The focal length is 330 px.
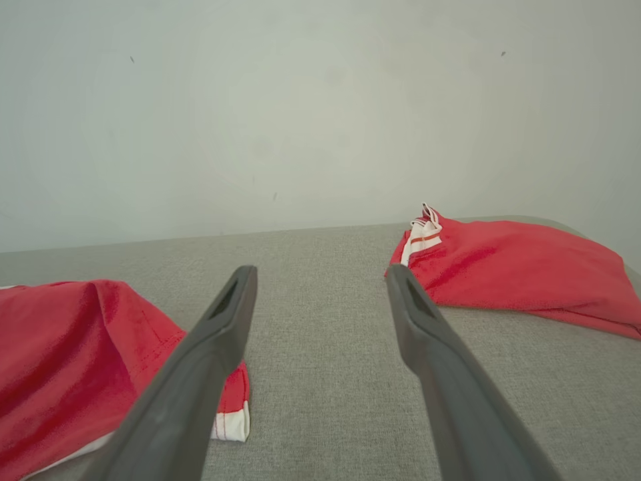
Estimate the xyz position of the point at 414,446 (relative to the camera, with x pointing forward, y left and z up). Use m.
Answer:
(0.187, -0.054, -0.119)

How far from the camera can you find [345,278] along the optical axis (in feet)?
1.059

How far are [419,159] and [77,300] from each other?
0.484 meters

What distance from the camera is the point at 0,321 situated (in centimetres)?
20.8

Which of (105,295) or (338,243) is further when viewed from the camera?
(338,243)

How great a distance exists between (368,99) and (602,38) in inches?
13.32

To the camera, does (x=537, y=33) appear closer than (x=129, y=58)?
Yes

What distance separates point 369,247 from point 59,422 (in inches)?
11.71

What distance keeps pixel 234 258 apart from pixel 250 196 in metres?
0.227

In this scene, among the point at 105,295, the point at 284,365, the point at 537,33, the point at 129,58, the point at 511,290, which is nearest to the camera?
the point at 105,295

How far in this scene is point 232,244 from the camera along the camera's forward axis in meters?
0.426

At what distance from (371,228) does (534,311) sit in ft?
0.703

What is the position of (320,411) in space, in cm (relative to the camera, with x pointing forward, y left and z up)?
(20.9, 0.0, -10.9)

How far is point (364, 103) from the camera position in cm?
49.7

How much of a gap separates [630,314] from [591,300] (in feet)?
0.095

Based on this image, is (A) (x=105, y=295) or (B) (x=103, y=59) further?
(B) (x=103, y=59)

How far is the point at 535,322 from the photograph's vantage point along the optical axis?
9.98 inches

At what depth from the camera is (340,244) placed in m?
0.394

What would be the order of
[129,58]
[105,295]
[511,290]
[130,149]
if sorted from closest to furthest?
[105,295] < [511,290] < [129,58] < [130,149]

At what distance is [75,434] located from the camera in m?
0.192

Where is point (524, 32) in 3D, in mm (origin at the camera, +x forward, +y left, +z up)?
(435, -284, 290)

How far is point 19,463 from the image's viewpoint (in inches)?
7.20

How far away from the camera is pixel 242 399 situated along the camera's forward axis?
0.685ft
